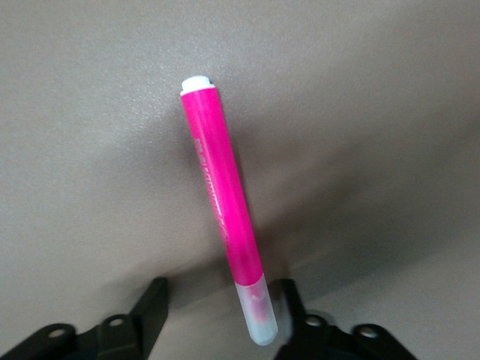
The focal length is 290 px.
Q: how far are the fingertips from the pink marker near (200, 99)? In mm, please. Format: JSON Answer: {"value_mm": 108}
